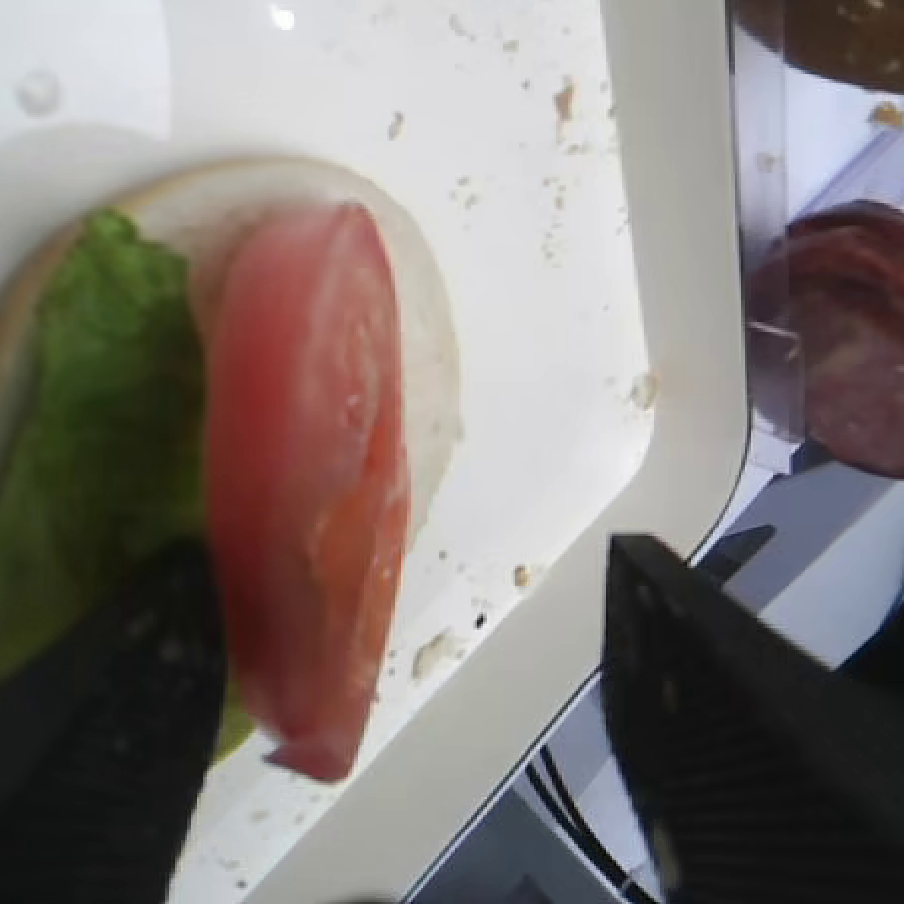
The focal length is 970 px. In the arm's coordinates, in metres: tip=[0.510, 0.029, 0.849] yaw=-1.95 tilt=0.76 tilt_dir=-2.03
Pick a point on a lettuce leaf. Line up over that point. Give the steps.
Lettuce leaf: pixel (98, 428)
Going straight down, the gripper lands at: (222, 480)
Gap right in the picture ≈ -0.018 m
Gap up in the picture ≈ 0.015 m
Picture right, in the arm's axes = (cos(yaw), sin(yaw)) = (cos(-1.95), sin(-1.95)) = (-0.370, -0.929)
Picture up, in the arm's axes = (-sin(yaw), cos(yaw)) = (0.929, -0.370)
Move = gap right × picture right + gap up × picture up = -0.018 × (-0.370, -0.929) + 0.015 × (0.929, -0.370) = (0.021, 0.011) m
Goal = tip + move = (0.510, 0.029) + (0.021, 0.011) = (0.531, 0.040) m
Distance to move = √(0.021² + 0.011²) = 0.024 m
Already lined up (within 0.02 m)? 0.024 ≥ 0.02, so no
